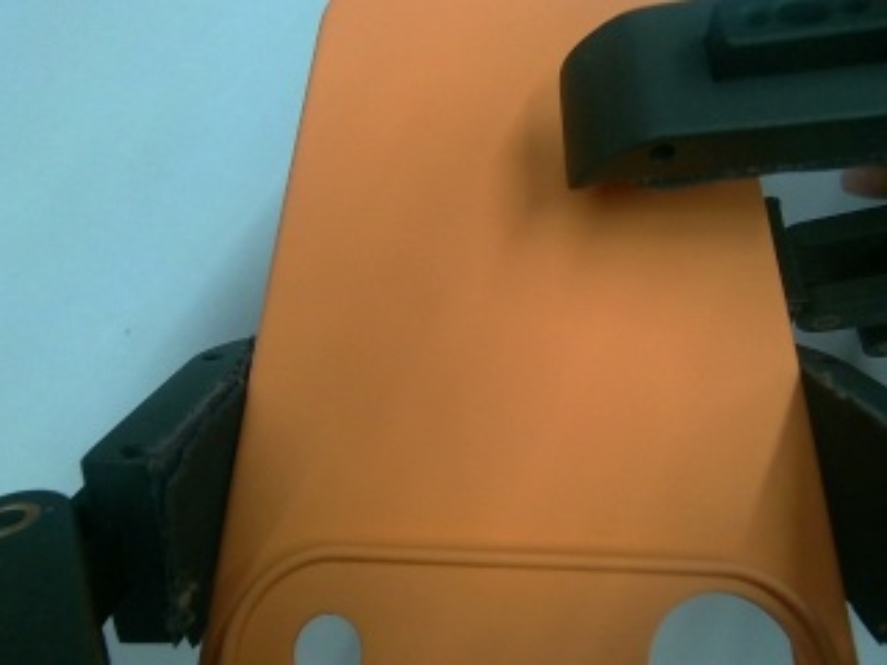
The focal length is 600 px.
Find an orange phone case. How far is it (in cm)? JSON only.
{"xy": [525, 466], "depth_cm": 6.8}
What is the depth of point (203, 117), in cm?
20.5
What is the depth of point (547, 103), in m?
0.09
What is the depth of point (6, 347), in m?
0.17
